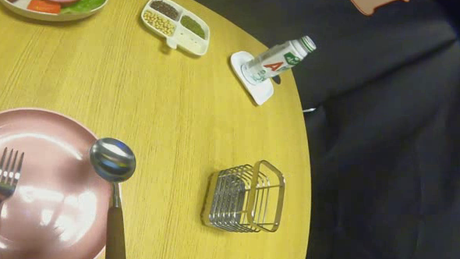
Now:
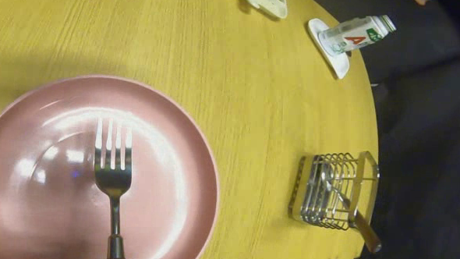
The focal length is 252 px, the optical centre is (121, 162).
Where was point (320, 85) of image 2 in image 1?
[236, 111]
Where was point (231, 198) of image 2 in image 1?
[140, 205]
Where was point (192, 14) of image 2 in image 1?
[115, 59]
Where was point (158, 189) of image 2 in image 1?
[74, 193]
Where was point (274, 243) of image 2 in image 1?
[189, 246]
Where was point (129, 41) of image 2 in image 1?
[60, 84]
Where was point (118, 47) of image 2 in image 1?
[51, 89]
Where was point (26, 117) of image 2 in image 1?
out of view
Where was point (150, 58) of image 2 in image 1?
[74, 97]
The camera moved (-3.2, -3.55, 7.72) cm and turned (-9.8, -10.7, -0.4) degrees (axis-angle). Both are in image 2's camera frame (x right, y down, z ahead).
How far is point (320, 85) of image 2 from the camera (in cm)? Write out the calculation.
In image 1: (236, 111)
Lens distortion: too large to triangulate
Depth ≈ 32.6 cm
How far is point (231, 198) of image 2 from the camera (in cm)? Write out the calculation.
In image 1: (140, 205)
Lens distortion: too large to triangulate
Depth ≈ 25.2 cm
